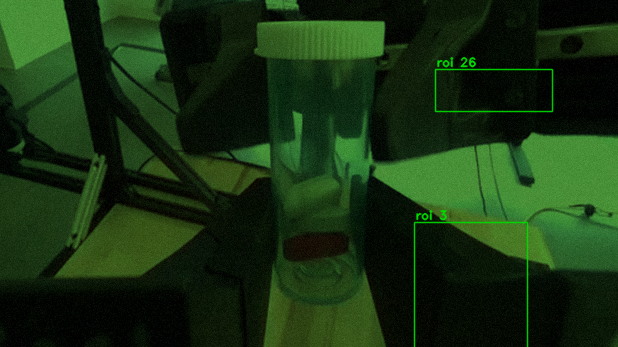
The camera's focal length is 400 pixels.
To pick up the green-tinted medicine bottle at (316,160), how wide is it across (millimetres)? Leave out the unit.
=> 22
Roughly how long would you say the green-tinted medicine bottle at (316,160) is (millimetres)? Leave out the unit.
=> 62
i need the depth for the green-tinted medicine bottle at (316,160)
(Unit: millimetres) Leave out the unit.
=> 85
